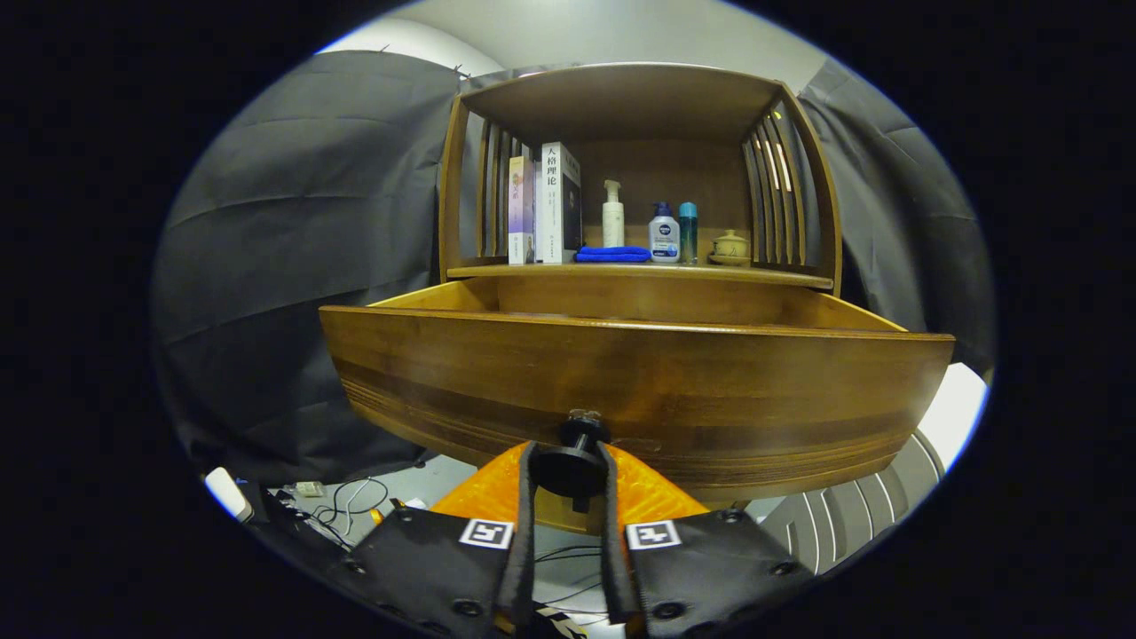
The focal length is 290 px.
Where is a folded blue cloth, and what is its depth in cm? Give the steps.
Location: (612, 255)
Edges: (576, 254), (650, 255)
Apparent span = √((650 - 576)² + (255 - 254)²) = 74 px
Actual span ≈ 13.4 cm
Depth = focal length × actual span / apparent span = 290 × 13.4 / 74 = 52.5 cm
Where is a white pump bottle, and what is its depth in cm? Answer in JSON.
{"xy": [612, 216], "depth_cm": 54.0}
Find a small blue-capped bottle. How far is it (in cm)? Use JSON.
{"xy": [664, 234], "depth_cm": 51.8}
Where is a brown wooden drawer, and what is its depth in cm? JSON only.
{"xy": [635, 390], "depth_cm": 14.7}
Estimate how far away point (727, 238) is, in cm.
50.3
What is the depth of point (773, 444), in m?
0.138
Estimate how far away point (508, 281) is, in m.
0.464
